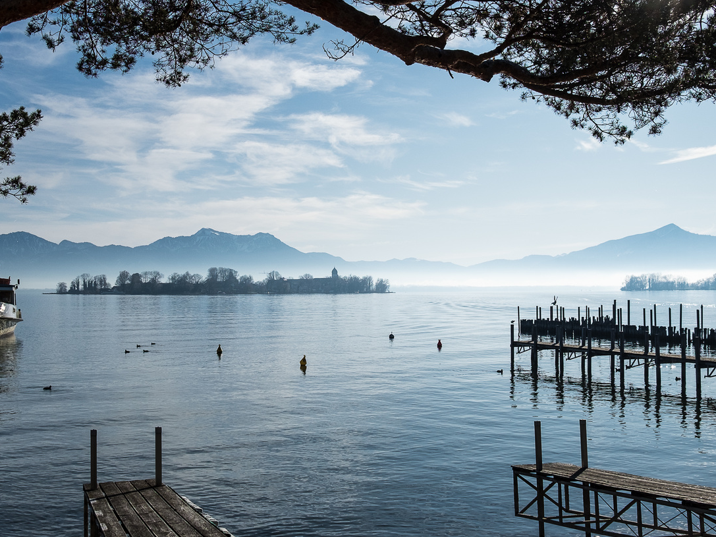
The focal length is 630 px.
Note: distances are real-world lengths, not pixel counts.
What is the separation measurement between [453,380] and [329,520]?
81.8 feet

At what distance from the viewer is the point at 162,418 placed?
1005 inches

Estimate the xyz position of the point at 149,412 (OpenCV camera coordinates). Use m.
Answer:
(-8.99, 6.21, 26.93)

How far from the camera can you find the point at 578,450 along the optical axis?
20453mm

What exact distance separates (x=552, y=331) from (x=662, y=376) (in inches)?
448

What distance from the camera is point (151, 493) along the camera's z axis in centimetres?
887

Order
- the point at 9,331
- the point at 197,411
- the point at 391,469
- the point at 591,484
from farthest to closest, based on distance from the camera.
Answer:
the point at 9,331
the point at 197,411
the point at 391,469
the point at 591,484

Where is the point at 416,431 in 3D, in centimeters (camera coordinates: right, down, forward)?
(215, 600, 2317)

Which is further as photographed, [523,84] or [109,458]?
[109,458]

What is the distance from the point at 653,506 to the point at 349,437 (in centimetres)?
1325

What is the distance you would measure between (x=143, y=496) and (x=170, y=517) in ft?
4.21

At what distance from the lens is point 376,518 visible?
542 inches

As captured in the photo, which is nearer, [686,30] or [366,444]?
[686,30]

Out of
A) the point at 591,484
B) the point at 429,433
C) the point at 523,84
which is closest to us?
the point at 523,84

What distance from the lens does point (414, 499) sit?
1512 centimetres

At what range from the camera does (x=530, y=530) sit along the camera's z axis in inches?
515

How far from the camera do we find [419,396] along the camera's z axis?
31644mm

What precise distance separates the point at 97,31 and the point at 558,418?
23.7 m

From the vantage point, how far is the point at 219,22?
7982 mm

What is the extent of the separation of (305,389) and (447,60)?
2986cm

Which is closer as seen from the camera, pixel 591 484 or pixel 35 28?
pixel 35 28

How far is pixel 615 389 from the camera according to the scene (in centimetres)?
3545

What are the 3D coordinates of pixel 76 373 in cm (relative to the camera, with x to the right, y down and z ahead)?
(-1824, 683, 4028)
